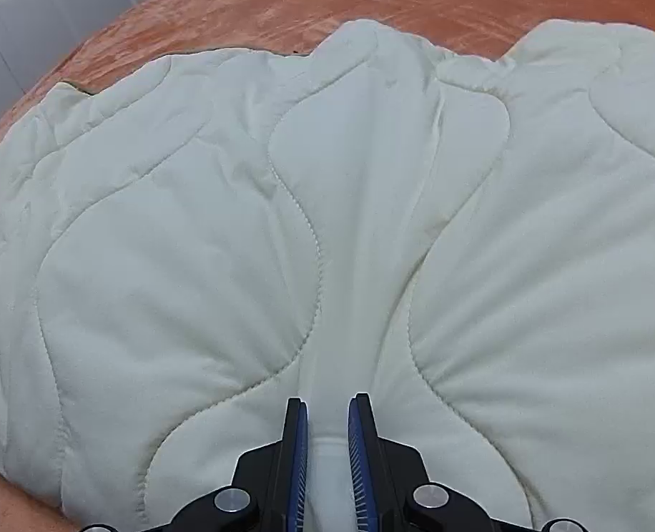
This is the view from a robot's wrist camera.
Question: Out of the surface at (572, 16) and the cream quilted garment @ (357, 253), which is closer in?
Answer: The cream quilted garment @ (357, 253), I think.

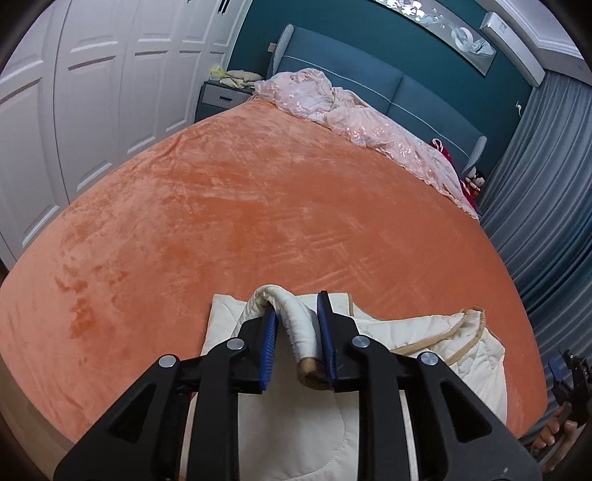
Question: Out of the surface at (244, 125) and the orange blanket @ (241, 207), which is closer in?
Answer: The orange blanket @ (241, 207), I think.

